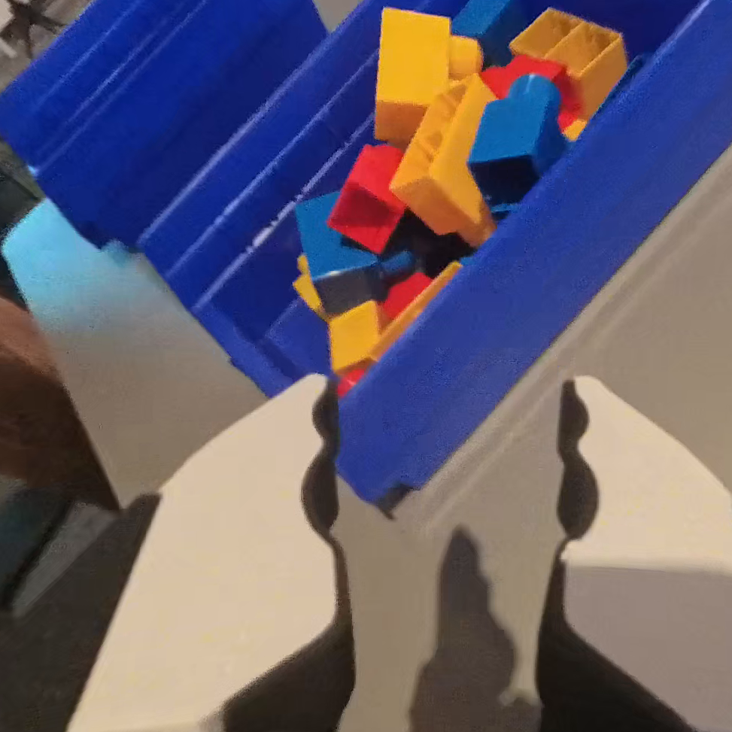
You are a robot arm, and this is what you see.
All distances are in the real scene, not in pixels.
A straight line from the spot at (59, 352) to the spot at (575, 580) would be 59.1 centimetres long.
The camera is separated from the spot at (259, 402) by 42.0 centimetres.
The front-to-back separation from the spot at (187, 223) back to the spot at (59, 352) is 19.0 centimetres.
Between the spot at (712, 376) and the spot at (575, 580), the one more in the foreground is the spot at (575, 580).
